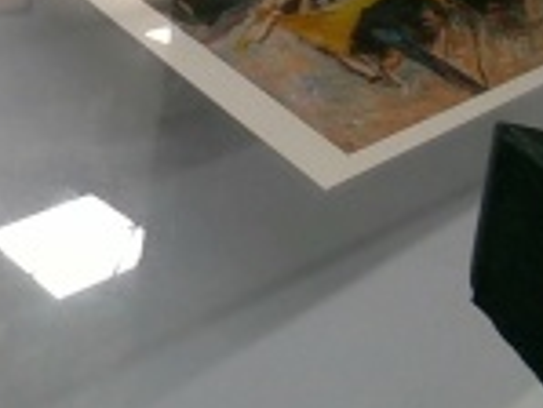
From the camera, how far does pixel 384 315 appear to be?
0.720 ft

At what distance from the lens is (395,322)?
0.721 feet

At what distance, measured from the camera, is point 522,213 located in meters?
0.10

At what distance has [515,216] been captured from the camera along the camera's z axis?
9.7 centimetres

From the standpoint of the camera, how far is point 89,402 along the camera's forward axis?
168mm

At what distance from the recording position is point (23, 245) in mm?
181

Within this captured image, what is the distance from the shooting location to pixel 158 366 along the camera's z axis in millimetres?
181
